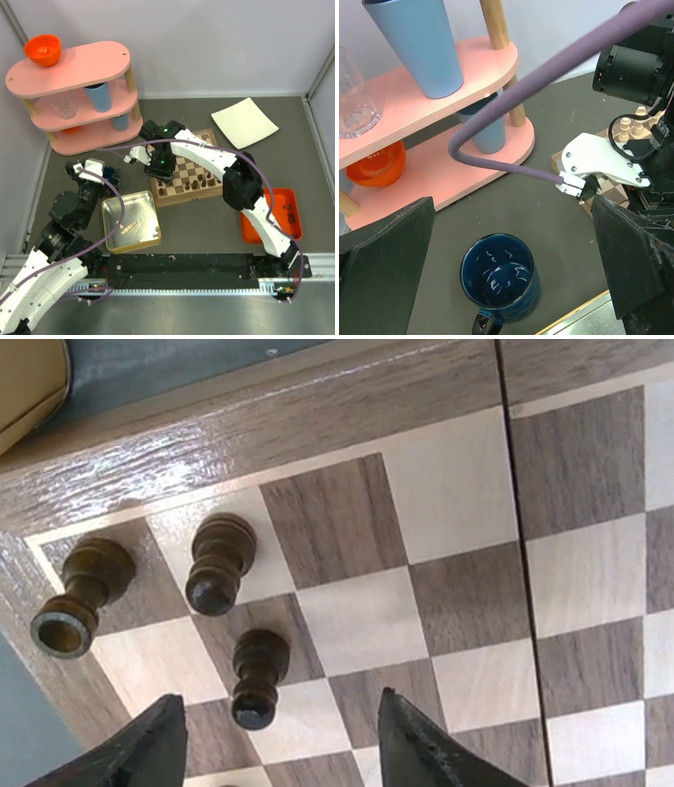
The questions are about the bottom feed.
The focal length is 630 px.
Q1. Please report the distance between the fingertips and the dark pawn at (255, 677). In centimetres, please. Leave out the unit.
A1. 1.5

Q2. how far till the fingertips are even with the board at (316, 383)
In centimetres, please. Leave out the unit.
A2. 4.5

